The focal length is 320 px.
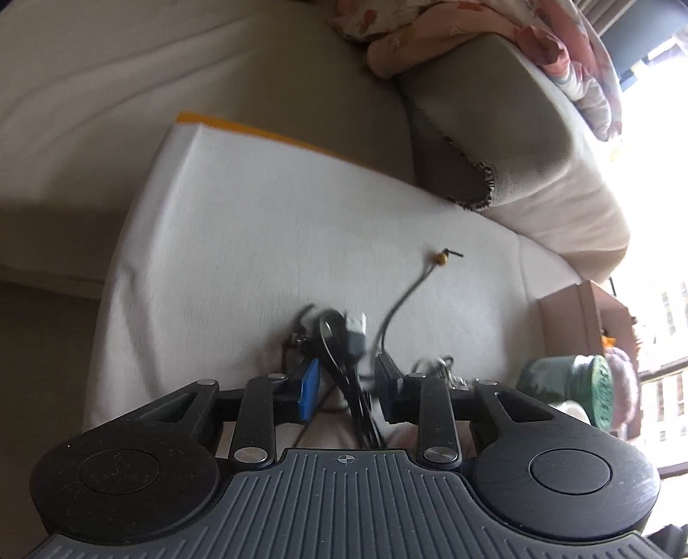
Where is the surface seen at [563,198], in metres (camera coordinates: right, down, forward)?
(0.217, -0.085, 0.259)

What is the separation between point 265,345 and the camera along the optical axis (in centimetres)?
15.6

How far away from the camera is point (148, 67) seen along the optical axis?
243mm

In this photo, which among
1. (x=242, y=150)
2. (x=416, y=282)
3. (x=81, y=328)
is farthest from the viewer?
(x=81, y=328)

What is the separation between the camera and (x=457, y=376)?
21.0cm

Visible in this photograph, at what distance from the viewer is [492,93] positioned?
0.951 feet

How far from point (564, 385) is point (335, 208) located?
0.20 meters

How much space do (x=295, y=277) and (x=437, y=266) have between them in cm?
11.4

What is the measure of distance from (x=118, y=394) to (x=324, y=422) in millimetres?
100

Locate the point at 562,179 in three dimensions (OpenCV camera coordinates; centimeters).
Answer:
(19.5, -9.4, 23.0)

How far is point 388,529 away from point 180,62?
0.41 m

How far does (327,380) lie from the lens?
15.0 cm

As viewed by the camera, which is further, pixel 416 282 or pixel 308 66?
pixel 308 66

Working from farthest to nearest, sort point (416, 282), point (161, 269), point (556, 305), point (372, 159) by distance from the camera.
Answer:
point (372, 159) → point (556, 305) → point (416, 282) → point (161, 269)

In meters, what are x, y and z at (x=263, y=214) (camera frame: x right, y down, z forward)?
(-0.047, -0.040, 0.179)

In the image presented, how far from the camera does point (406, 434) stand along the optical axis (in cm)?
16.4

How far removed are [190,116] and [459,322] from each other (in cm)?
24.2

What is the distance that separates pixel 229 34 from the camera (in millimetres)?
314

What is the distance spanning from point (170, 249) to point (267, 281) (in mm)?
55

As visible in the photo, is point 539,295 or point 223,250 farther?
point 539,295

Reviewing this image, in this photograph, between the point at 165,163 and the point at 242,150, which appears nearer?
the point at 165,163

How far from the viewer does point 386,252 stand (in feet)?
0.70

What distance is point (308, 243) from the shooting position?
18.8 centimetres
